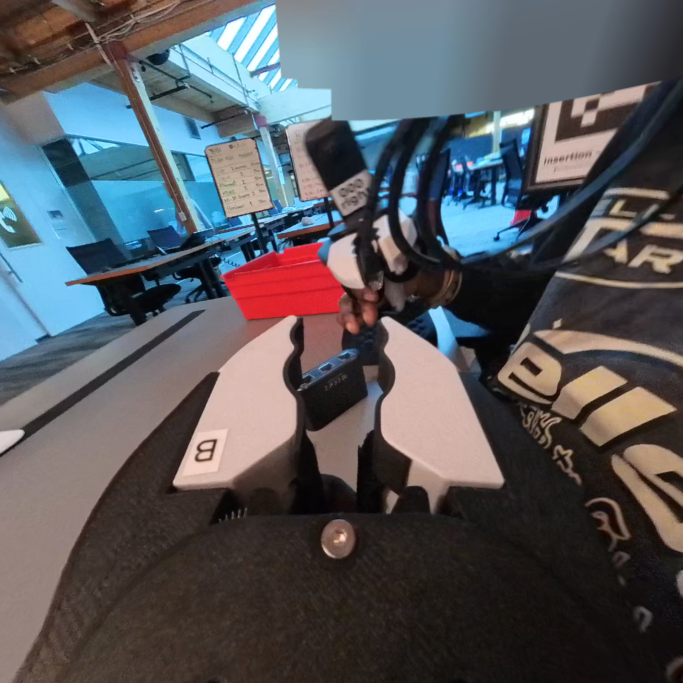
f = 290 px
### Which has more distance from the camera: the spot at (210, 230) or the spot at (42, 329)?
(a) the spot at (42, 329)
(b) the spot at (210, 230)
a

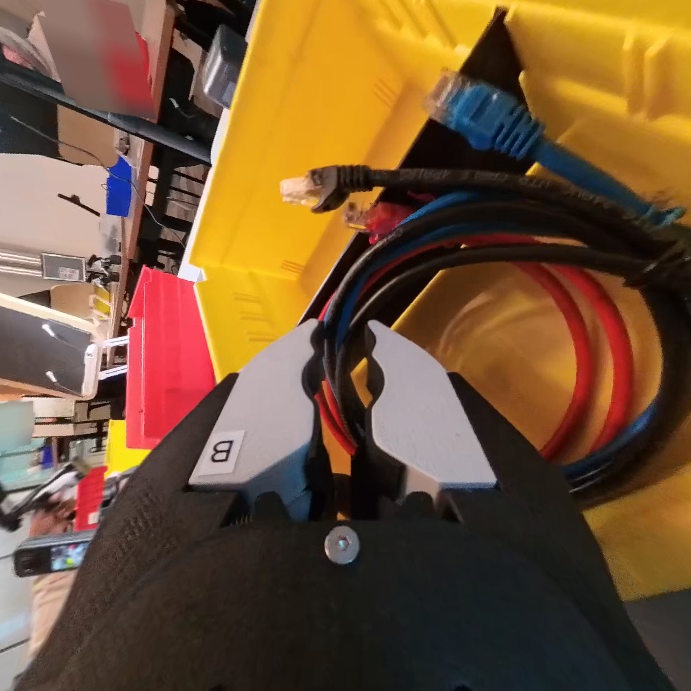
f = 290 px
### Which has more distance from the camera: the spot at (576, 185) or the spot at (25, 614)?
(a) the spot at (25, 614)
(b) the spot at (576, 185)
a

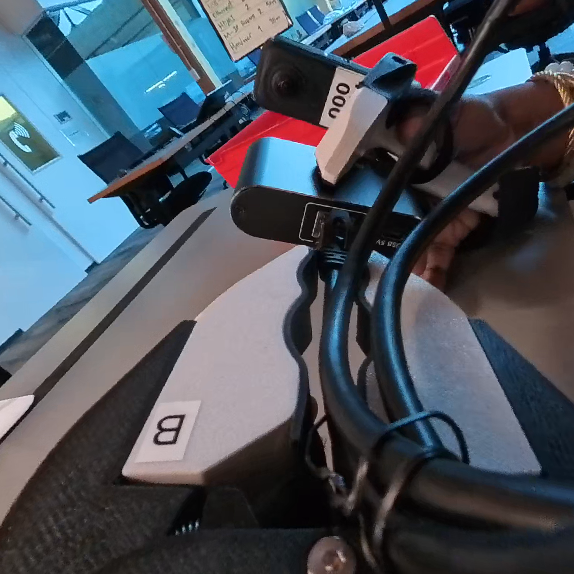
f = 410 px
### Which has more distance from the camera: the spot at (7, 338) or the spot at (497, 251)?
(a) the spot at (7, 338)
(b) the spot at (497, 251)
a

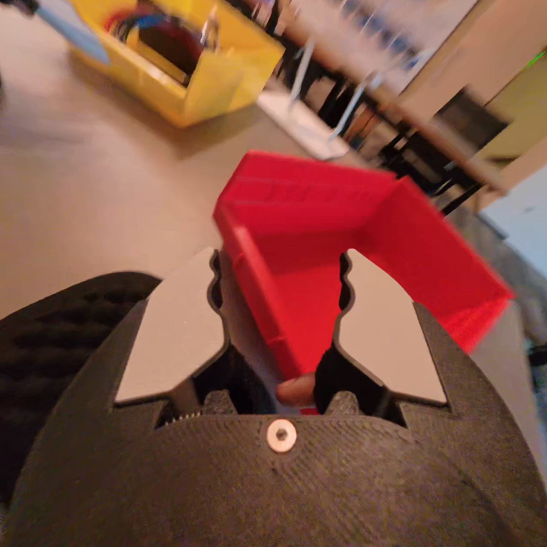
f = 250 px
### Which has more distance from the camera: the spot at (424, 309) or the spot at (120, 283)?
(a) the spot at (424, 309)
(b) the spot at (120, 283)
b

